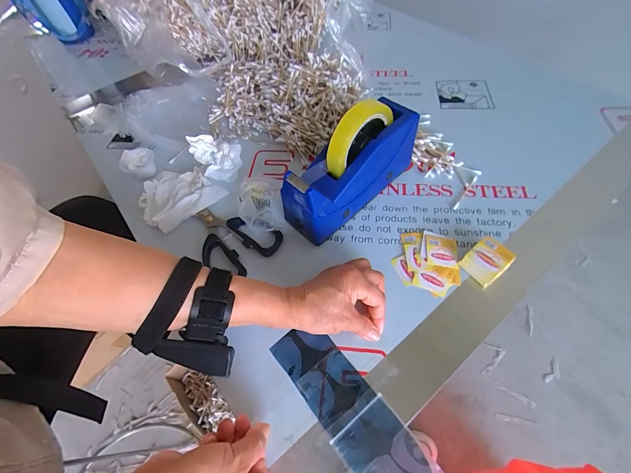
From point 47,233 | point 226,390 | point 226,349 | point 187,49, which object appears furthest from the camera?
point 187,49

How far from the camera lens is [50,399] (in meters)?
0.31

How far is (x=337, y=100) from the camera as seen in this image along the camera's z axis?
18.52 inches

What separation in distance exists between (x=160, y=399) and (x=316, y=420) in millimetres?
606

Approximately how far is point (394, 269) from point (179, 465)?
285mm

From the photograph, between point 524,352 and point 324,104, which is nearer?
point 324,104

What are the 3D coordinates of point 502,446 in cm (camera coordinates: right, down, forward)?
(40.2, 45.2, 63.2)

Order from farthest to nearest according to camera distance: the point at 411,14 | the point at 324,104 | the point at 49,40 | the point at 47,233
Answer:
the point at 49,40
the point at 411,14
the point at 324,104
the point at 47,233

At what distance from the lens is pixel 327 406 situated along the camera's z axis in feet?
0.99

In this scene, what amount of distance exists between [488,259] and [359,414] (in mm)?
228

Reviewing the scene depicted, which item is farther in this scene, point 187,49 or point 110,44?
point 110,44

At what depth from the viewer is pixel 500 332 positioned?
2.468ft

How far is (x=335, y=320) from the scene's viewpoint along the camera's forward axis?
0.29 metres

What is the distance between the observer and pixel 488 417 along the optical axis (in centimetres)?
66.7

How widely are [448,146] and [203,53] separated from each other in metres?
0.56

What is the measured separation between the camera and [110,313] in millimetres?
239

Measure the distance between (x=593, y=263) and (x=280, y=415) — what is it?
0.98 meters

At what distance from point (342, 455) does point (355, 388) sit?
59mm

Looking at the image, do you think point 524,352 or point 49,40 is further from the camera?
point 49,40

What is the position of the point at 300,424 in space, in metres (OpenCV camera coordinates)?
(-0.015, 0.188, 0.294)

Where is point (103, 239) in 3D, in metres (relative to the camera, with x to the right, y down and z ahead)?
(-0.179, 0.003, 0.249)

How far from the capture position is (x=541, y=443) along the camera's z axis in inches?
24.52

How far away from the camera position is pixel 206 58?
663 mm
